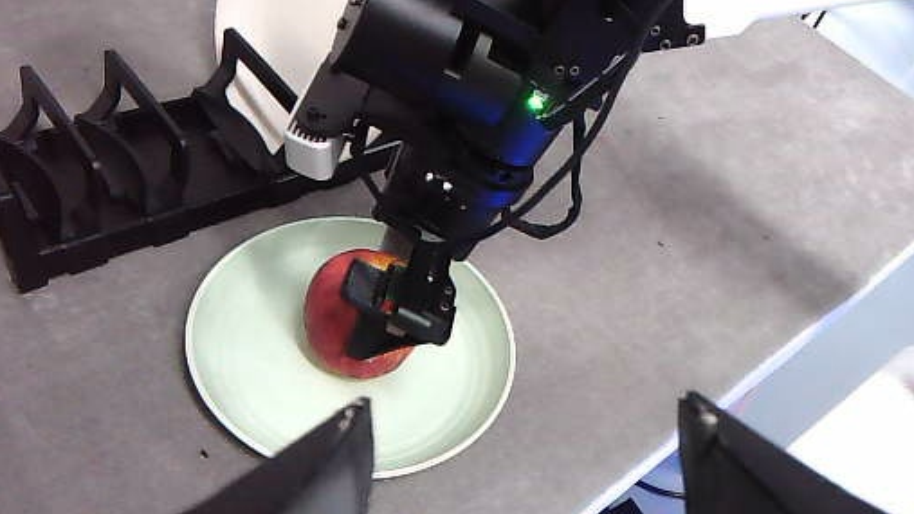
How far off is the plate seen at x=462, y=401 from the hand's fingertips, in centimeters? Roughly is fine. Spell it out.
Thirty-nine centimetres.
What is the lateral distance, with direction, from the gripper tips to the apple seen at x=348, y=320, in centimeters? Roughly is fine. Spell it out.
Ten centimetres to the left.
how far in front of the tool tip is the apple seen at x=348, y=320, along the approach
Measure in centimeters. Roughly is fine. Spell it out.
Thirty-one centimetres.
